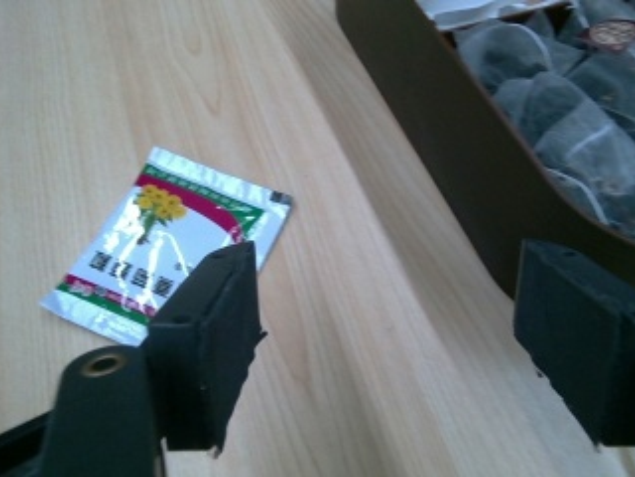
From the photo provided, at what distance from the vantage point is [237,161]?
21.1 centimetres

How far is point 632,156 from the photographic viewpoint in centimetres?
13.6

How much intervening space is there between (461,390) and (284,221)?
10.0 centimetres

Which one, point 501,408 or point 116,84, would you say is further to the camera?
point 116,84

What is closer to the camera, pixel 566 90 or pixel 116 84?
pixel 566 90

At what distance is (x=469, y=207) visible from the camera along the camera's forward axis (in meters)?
0.17

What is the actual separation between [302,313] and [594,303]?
0.384ft

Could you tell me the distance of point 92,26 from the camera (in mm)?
264

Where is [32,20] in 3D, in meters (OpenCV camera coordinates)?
(-0.168, -0.129, 0.267)

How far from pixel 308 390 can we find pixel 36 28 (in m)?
0.26

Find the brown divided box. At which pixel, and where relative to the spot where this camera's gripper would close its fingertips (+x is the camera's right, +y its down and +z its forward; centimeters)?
(447, 169), offset (3.9, -3.6, 7.1)

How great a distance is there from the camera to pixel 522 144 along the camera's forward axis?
0.13 meters

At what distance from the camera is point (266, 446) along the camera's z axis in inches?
5.91

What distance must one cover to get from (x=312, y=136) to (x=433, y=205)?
0.07 m

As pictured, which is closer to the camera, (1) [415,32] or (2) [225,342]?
(2) [225,342]

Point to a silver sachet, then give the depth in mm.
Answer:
(163, 243), 190 mm

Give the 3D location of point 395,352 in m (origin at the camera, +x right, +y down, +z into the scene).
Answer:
(0.030, 0.044, 0.163)

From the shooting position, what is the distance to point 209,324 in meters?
0.07

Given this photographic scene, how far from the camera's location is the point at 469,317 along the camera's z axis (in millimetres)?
168
